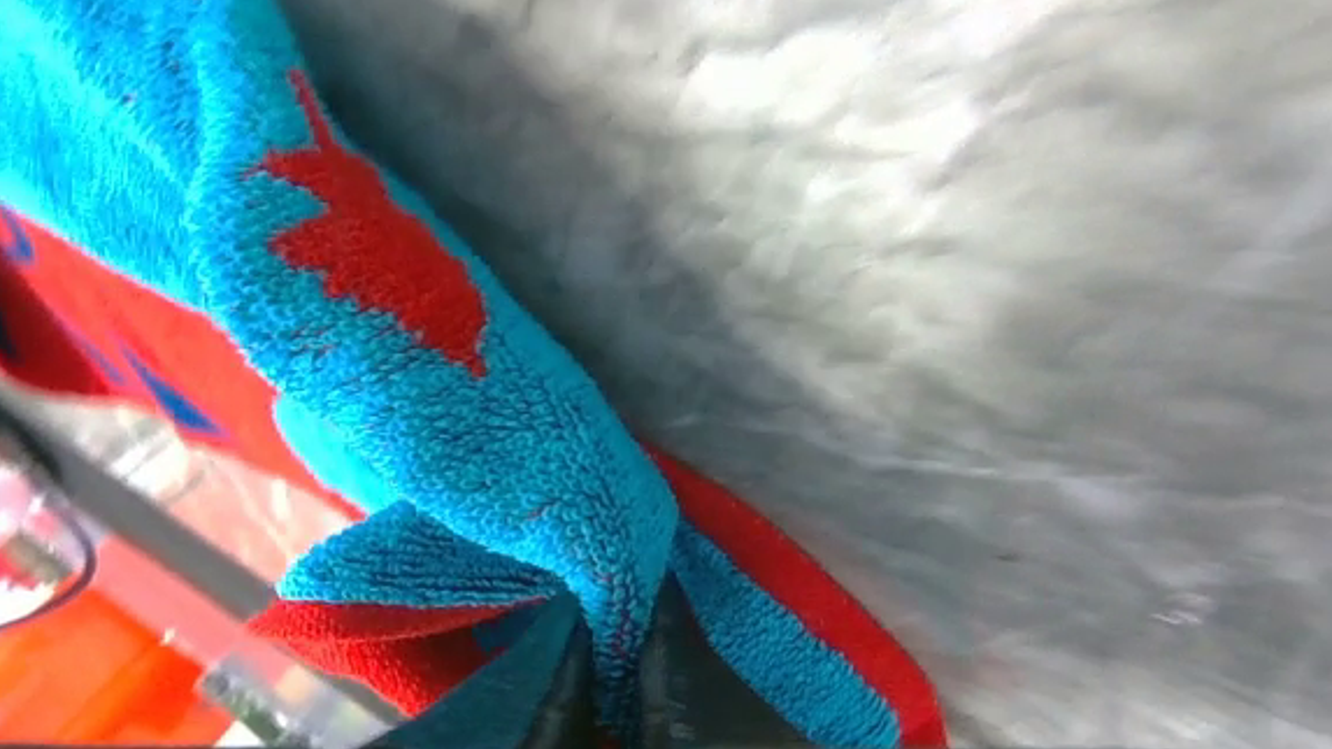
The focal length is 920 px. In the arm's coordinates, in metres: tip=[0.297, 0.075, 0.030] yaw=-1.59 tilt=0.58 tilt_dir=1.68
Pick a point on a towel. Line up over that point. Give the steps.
Towel: at (145, 210)
Spot straight below the gripper: (684, 509)
Offset right in the picture ~ -0.090 m
Offset up in the picture ~ 0.039 m
Picture right, in the arm's axes = (cos(yaw), sin(yaw)) = (cos(-1.59), sin(-1.59)) = (-0.019, -1.000)
Picture up, in the arm's axes = (-sin(yaw), cos(yaw)) = (1.000, -0.019)
Move = offset right * picture right + offset up * picture up = -0.090 * (-0.019, -1.000) + 0.039 * (1.000, -0.019) = (0.041, 0.089) m
Target = tip + move = (0.297, 0.075) + (0.041, 0.089) = (0.338, 0.164) m
Length of the move = sqrt(0.041**2 + 0.089**2) = 0.098 m
Lined up already (within 0.02 m)? 0.098 >= 0.02, so no
